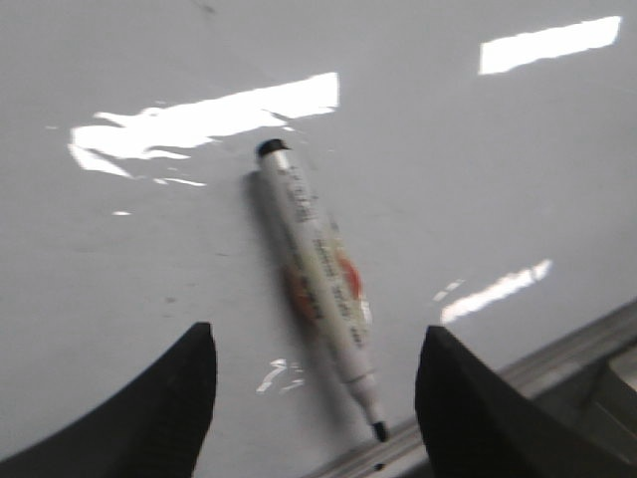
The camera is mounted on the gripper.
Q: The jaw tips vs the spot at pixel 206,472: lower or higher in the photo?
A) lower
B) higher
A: B)
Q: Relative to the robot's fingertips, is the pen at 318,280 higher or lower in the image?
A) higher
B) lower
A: A)
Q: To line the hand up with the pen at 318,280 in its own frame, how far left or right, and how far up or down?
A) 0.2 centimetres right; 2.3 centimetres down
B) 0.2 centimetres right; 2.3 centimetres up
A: A)
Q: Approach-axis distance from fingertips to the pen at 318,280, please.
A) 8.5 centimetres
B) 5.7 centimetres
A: A)
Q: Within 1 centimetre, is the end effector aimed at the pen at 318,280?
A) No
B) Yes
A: A)
